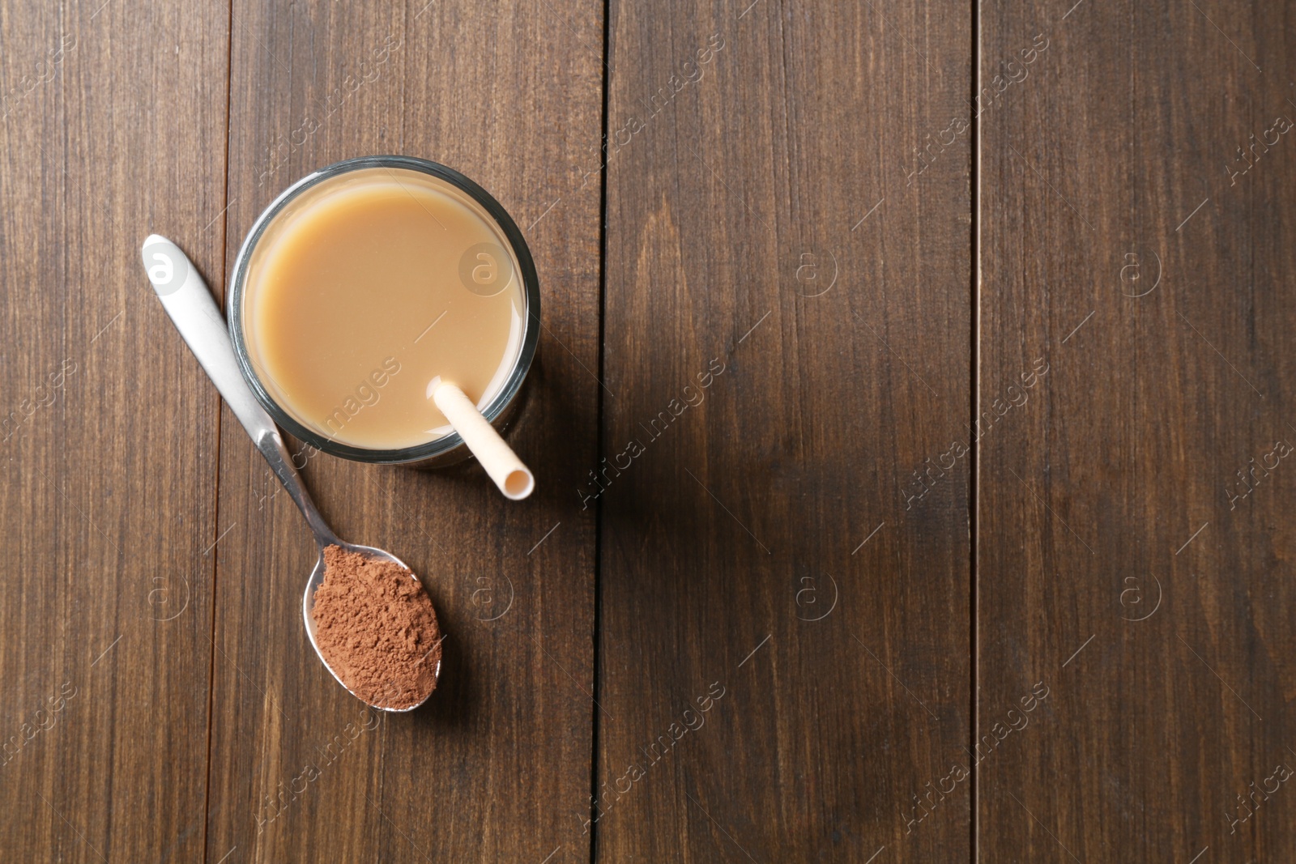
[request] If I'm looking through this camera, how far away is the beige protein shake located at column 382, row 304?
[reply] 28.4 cm.
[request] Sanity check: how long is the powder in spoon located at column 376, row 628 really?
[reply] 5.0 cm.
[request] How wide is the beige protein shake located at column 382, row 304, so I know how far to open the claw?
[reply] 6.8 cm.
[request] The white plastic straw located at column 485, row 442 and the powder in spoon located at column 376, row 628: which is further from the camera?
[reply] The powder in spoon.
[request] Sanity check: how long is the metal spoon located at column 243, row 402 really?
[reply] 15.2 cm.
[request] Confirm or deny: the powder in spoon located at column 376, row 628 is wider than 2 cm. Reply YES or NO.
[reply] YES.
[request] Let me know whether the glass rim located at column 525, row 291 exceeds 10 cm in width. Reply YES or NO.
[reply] NO.
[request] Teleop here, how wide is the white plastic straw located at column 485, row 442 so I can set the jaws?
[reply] 0.7 cm.
